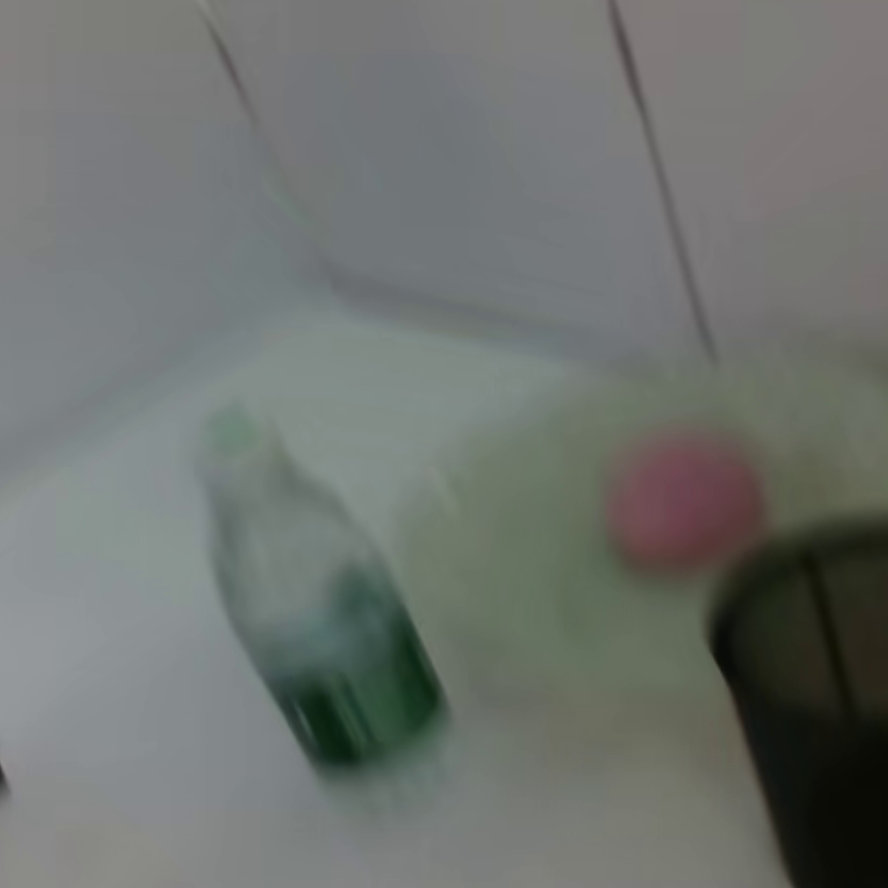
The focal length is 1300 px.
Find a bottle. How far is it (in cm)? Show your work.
Position in the image: (310, 594)
Endpoints: (233, 623), (372, 545)
Size in pixels = √((372 - 233)² + (623 - 545)²) = 159 px
Actual size ≈ 5.8 cm
Distance from the camera = focal length × actual size / size in pixels = 1300 × 5.8 / 159 = 47.4 cm
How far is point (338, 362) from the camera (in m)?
0.851
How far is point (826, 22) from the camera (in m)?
0.499
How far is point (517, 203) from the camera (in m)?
0.733
